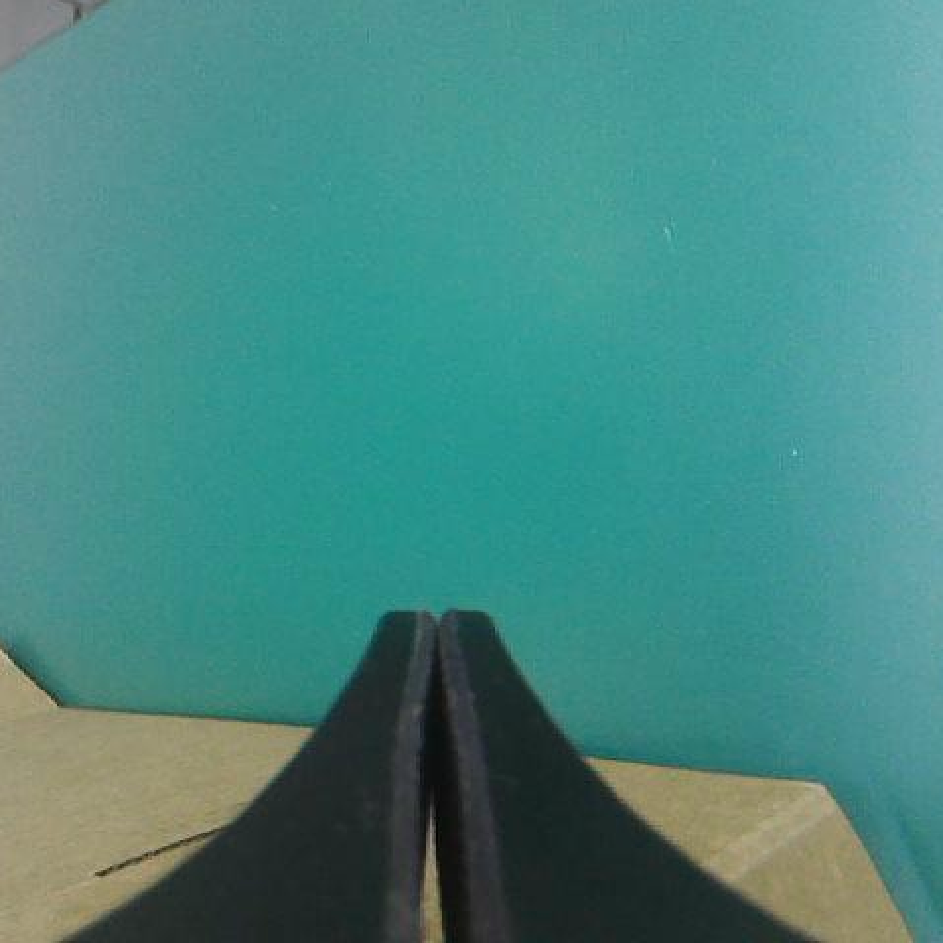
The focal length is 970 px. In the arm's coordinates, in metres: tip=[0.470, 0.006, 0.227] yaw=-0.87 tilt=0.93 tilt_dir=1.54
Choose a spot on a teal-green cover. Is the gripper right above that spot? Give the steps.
Teal-green cover: at (620, 326)
Where the gripper would land: (881, 663)
Offset right in the picture ~ -0.067 m
Offset up in the picture ~ 0.094 m
Picture right, in the arm's axes = (cos(yaw), sin(yaw)) = (cos(-0.87), sin(-0.87)) = (0.645, -0.764)
Picture up, in the arm's axes = (-sin(yaw), cos(yaw)) = (0.764, 0.645)
Move = offset right * picture right + offset up * picture up = -0.067 * (0.645, -0.764) + 0.094 * (0.764, 0.645) = (0.029, 0.112) m
New position = tip + move = (0.470, 0.006) + (0.029, 0.112) = (0.499, 0.118) m
Distance to move = sqrt(0.029**2 + 0.112**2) = 0.116 m
Lined up (within 0.02 m)? 0.116 >= 0.02, so no
